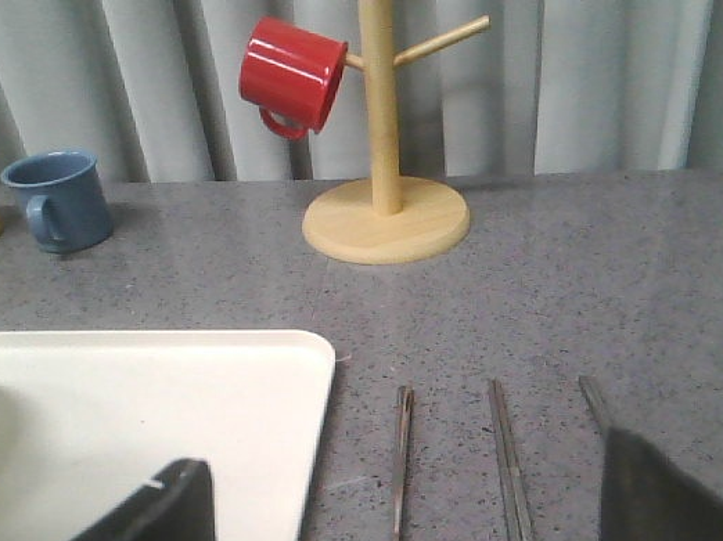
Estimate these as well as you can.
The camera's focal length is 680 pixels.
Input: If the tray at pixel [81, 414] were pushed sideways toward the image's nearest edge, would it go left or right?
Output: left
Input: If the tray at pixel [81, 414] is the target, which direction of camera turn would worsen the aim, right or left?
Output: right
